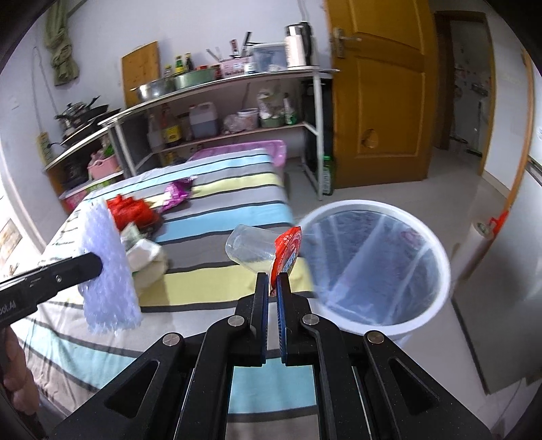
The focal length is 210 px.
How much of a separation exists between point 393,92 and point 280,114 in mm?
701

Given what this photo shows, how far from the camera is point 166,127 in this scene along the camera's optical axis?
104.8cm

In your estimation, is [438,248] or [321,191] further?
[321,191]

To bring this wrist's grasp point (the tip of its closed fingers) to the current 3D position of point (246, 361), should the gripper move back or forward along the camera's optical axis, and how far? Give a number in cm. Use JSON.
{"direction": "back", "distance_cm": 6.5}

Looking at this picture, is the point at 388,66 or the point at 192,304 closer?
the point at 192,304

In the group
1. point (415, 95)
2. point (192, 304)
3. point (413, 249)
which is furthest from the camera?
point (415, 95)

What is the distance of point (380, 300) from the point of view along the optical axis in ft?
1.23

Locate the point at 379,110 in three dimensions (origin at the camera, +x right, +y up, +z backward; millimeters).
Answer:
(629, 671, -939)

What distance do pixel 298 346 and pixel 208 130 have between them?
1.28m

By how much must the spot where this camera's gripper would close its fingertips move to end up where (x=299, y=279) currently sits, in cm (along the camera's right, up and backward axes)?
(2.7, -1.3, -6.6)

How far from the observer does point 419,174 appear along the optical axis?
1222 millimetres

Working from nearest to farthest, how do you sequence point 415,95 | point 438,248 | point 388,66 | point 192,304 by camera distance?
point 192,304 → point 438,248 → point 388,66 → point 415,95

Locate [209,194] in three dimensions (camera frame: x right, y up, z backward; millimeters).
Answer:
(-102, 56, -341)

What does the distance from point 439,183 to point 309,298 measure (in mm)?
1743

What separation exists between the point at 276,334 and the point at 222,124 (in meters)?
1.28

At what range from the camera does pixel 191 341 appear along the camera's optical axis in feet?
0.23

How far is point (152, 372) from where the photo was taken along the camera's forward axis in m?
0.05

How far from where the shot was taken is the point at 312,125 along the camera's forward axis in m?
1.07

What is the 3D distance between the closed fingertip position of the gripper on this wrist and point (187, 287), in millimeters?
114

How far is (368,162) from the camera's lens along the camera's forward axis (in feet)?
3.78

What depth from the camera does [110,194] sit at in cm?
43.5

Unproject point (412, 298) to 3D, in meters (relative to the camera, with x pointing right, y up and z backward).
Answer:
(0.249, -0.123, -0.286)

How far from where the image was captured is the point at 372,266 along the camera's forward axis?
37.5cm

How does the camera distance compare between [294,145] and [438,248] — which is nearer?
[438,248]

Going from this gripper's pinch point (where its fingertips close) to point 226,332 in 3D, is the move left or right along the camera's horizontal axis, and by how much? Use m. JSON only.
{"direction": "left", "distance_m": 0.017}

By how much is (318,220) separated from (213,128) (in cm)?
105.3

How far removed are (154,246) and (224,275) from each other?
8.5 centimetres
